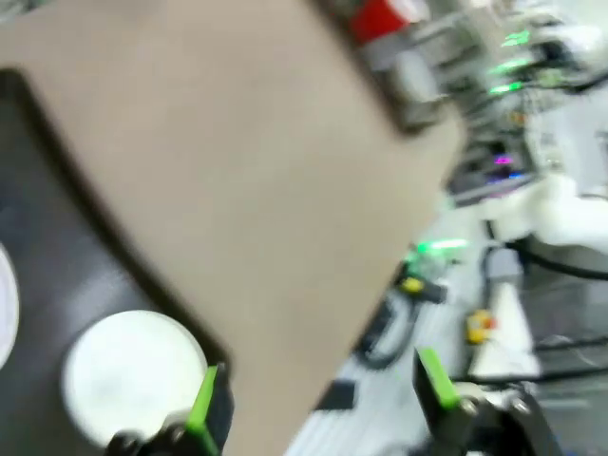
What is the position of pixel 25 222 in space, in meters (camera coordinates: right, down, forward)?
(-0.243, -0.009, 0.231)

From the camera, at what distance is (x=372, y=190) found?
538 millimetres

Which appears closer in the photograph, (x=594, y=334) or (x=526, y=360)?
(x=526, y=360)

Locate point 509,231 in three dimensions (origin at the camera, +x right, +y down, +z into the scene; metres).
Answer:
(0.501, -0.005, 0.736)

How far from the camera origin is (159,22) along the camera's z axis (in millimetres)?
347

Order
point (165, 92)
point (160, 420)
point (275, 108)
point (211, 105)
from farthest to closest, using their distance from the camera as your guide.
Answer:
point (275, 108) → point (211, 105) → point (165, 92) → point (160, 420)

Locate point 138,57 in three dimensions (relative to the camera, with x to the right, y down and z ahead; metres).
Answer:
(-0.188, -0.200, 0.326)

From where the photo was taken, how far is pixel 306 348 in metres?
0.40

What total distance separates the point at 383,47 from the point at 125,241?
65.2cm

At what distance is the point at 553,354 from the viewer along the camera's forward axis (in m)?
2.31

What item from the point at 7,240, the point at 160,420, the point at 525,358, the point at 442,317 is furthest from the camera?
the point at 525,358

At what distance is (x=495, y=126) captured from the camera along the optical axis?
215.1cm

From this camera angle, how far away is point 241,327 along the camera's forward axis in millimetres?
353

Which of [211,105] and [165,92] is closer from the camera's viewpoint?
[165,92]

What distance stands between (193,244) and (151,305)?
0.08 m

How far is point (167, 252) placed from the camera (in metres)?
0.32

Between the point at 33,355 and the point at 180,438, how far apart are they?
0.784 ft

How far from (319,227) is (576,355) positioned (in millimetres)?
3007

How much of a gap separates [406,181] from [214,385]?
22.21 inches

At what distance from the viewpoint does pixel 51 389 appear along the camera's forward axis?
21.6cm

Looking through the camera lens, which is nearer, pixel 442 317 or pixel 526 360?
pixel 442 317

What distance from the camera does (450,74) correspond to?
2.22 meters

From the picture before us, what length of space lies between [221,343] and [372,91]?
503 mm
